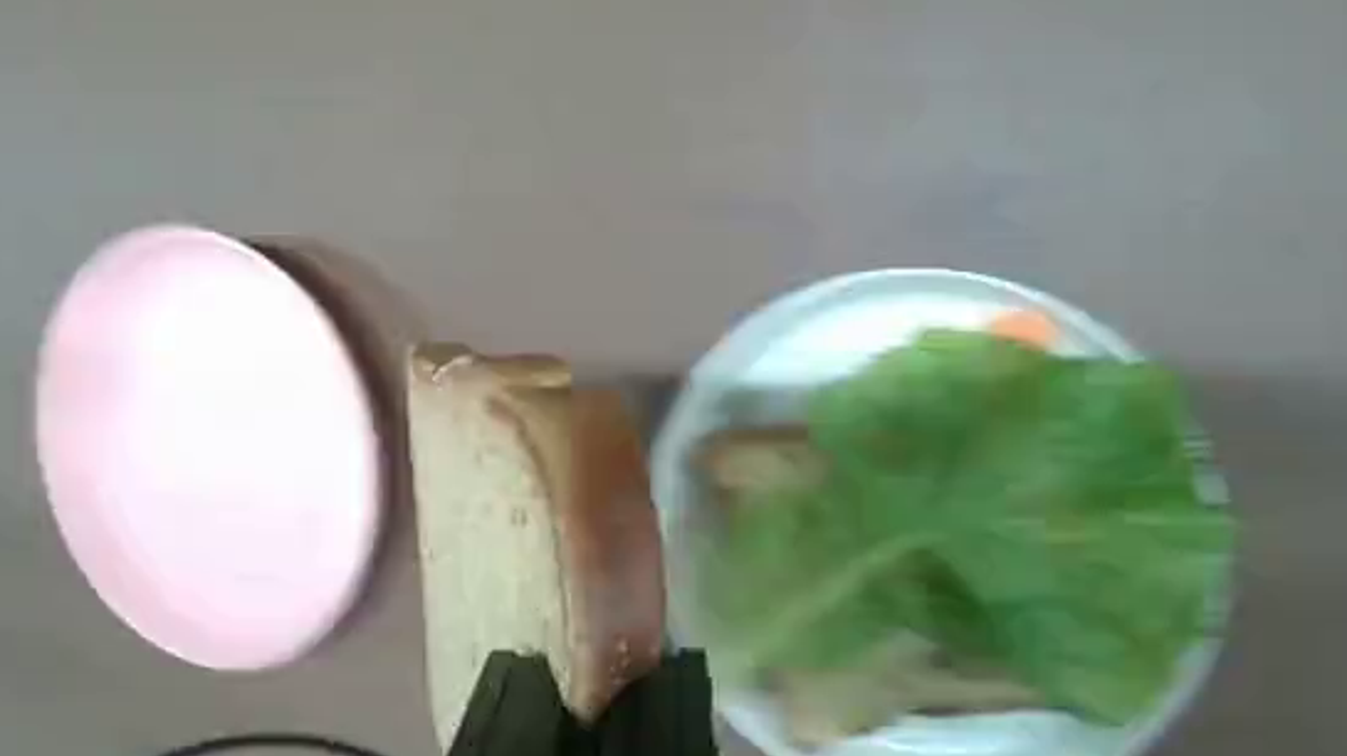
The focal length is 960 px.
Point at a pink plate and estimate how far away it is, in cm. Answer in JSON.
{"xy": [213, 470], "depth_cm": 44.7}
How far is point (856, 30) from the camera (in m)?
0.321
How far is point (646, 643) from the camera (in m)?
0.136
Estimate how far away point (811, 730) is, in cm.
33.2
